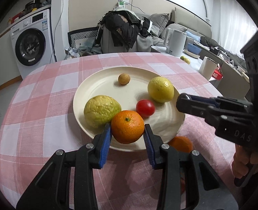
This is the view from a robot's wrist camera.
Compare the depth of the small brown fruit at x=123, y=79 and the orange at x=127, y=126. Which is farther?

small brown fruit

Compare the depth of the bumpy yellow-green fruit at x=101, y=112 and the smooth yellow fruit at x=161, y=89. Which is farther?

smooth yellow fruit

Compare the depth of the cream plate at x=103, y=83 and the red tomato at x=145, y=108. Which is farther?

cream plate

Compare the depth of the spot at pixel x=103, y=75 and the spot at pixel x=198, y=149. Which is farther?

spot at pixel x=103, y=75

Compare the depth of the spot at pixel x=103, y=172 and the spot at pixel x=188, y=124. Which is farther?

spot at pixel x=188, y=124

Compare the depth of the spot at pixel x=146, y=22 and the spot at pixel x=189, y=159. Which is farther?

spot at pixel x=146, y=22

distance from the small brown fruit at x=123, y=79 to the orange at x=127, y=126 in centimetres?

13.5

Looking at this photo, what's the depth of the spot at pixel x=95, y=156 in centimetres?

7.2

